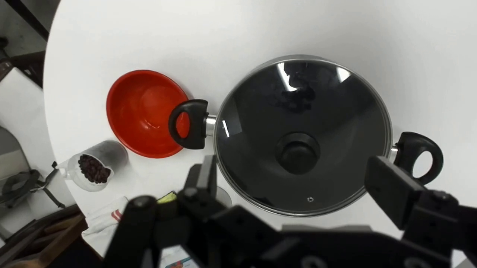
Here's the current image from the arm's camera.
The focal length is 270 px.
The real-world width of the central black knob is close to 57 mm.
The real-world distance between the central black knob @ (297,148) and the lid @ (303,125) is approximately 40 mm.
